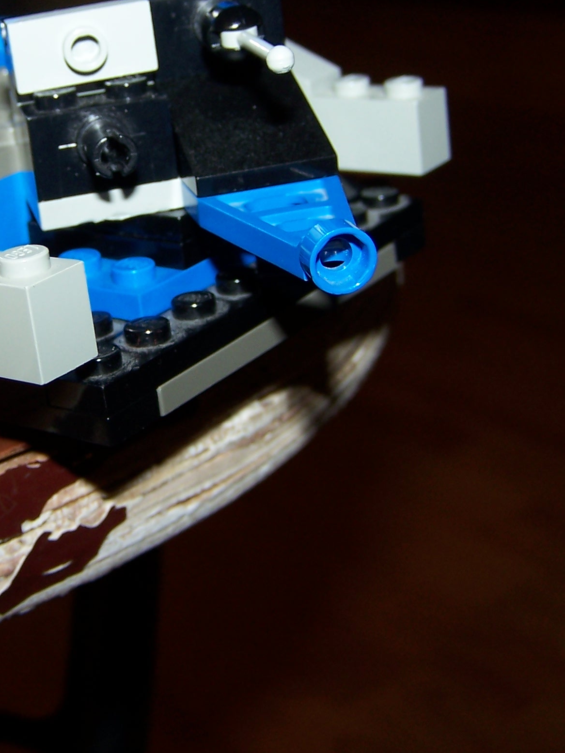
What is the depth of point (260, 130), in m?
0.16
